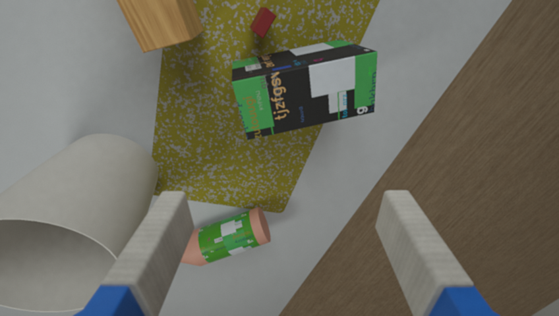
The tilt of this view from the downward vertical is 33 deg.
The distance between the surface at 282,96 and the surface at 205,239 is 271 mm.
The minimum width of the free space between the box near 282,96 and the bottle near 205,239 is 166 mm.
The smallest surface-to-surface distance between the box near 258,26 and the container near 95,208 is 208 mm.
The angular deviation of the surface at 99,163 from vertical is 3 deg.
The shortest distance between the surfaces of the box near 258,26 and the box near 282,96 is 24 mm.
